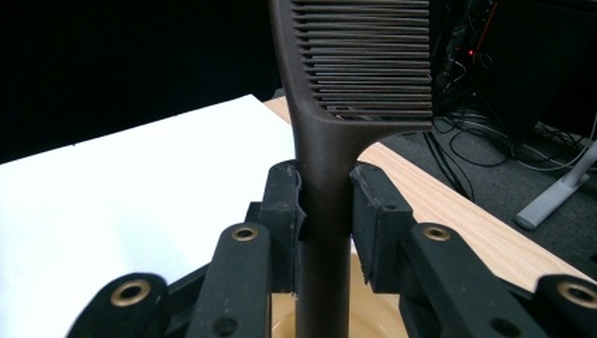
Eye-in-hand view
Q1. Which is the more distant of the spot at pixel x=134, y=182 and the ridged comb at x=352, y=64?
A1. the spot at pixel x=134, y=182

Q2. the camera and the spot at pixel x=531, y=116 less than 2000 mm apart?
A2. yes

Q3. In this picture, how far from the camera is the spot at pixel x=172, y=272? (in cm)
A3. about 24.5 cm

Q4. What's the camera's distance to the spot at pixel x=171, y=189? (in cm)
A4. about 31.8 cm

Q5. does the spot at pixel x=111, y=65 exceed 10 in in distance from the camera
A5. yes

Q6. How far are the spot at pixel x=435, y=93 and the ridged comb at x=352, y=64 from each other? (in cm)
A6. about 180.5 cm

